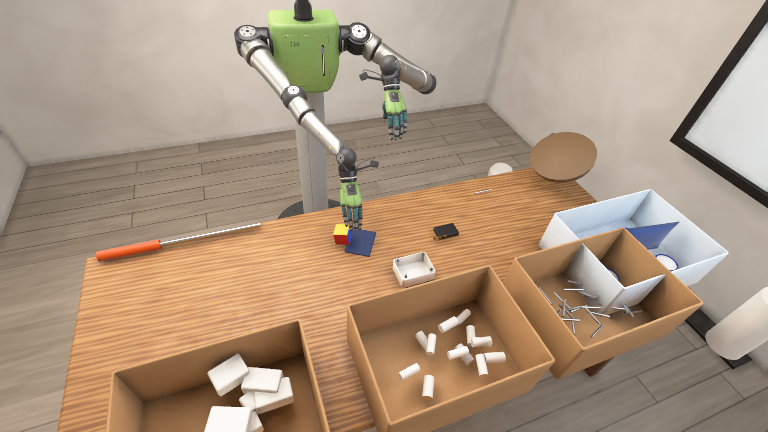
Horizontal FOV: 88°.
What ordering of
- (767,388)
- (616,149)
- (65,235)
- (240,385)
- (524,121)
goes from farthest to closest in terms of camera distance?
1. (524,121)
2. (616,149)
3. (65,235)
4. (767,388)
5. (240,385)

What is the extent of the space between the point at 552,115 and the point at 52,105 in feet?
11.67

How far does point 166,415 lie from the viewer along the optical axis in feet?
3.52

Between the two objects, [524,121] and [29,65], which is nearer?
[29,65]

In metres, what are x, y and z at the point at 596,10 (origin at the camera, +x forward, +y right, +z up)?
(2.598, 1.390, 1.345)

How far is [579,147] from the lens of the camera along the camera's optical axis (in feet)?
5.79

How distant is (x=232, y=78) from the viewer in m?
2.91

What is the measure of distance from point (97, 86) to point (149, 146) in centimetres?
53.0

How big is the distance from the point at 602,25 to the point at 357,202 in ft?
7.40

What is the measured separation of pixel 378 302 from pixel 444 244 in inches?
20.06

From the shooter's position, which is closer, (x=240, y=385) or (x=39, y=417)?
(x=240, y=385)

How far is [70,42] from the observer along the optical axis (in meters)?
2.42

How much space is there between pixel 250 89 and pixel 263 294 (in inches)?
84.13

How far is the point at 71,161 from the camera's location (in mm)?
2893

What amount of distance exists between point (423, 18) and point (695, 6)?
1.74 metres

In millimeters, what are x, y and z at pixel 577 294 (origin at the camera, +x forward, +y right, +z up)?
(1451, 707, -287)

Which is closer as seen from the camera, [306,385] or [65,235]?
[306,385]

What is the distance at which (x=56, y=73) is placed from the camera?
98.36 inches

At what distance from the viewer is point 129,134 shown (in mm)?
2918

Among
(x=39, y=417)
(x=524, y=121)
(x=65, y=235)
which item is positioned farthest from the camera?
(x=524, y=121)

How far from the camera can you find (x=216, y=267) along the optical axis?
56.39 inches

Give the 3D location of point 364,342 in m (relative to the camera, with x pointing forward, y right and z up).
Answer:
(1.260, -0.062, -0.401)

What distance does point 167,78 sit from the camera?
2749 mm
